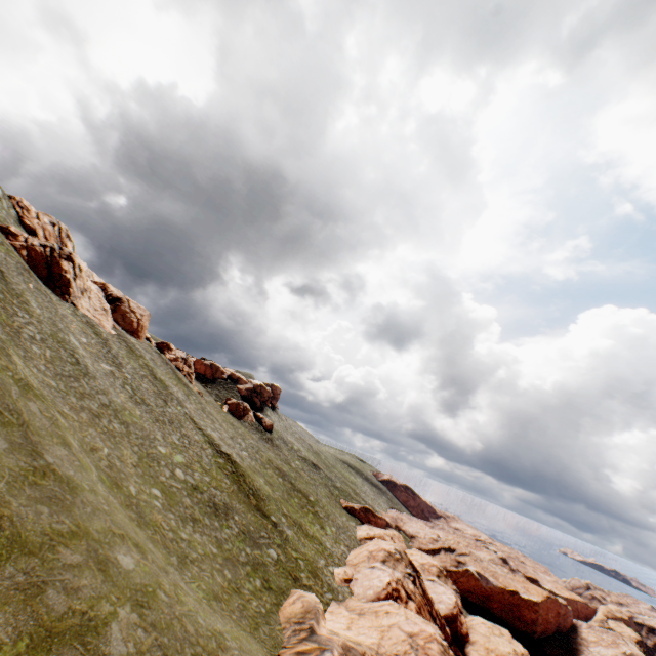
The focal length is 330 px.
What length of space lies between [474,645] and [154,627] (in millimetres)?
55287

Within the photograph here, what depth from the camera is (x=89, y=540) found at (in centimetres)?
1418

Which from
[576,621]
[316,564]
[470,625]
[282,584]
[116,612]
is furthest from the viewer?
[576,621]

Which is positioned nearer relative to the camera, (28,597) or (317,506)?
(28,597)

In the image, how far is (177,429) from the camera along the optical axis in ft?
138

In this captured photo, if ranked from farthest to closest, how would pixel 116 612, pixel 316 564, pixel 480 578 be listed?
pixel 480 578
pixel 316 564
pixel 116 612

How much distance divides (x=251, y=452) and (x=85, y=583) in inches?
1987

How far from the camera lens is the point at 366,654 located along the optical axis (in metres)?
26.4

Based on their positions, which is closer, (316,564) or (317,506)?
(316,564)

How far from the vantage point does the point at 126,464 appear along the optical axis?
2753 centimetres

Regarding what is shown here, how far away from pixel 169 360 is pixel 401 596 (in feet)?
183

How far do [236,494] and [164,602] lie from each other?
2619 cm

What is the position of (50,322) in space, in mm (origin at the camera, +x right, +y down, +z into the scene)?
(-28239, -574, 33406)

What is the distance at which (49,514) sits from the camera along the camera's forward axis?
536 inches

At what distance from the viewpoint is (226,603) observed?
2377cm

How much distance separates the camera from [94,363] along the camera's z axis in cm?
3675

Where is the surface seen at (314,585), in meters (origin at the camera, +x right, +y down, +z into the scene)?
(-1.50, 28.00, 35.62)

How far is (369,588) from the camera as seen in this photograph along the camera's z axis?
40000mm

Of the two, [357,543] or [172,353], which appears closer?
[357,543]

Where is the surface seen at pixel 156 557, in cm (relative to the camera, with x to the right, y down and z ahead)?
(-1019, 1360, 1947)

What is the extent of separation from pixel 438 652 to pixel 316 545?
64.0ft

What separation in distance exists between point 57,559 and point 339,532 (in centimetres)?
5213

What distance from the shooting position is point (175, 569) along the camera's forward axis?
22.0m
